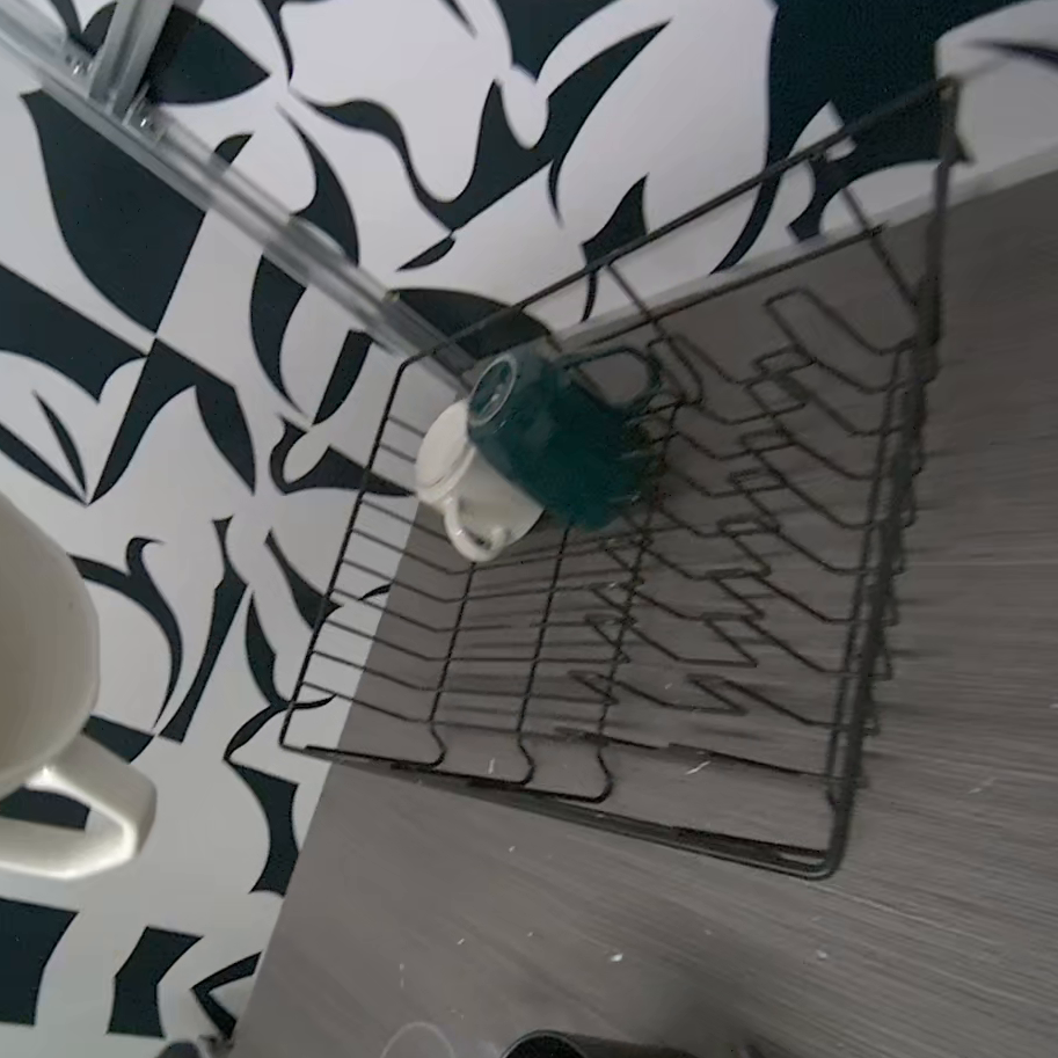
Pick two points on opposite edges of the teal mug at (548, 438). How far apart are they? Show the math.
True size: about 12.1 cm
Edges: (469, 438), (648, 438)
Apparent size = 648 - 469 = 179 px
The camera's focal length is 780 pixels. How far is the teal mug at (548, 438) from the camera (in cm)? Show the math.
Depth = focal length * true size / apparent size = 780 * 12.1 / 179 = 52.7 cm
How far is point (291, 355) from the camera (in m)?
0.789
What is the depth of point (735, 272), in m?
0.603
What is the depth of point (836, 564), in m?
0.430
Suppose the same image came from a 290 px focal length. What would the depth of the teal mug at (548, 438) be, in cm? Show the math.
Depth = focal length * true size / apparent size = 290 * 12.1 / 179 = 19.6 cm
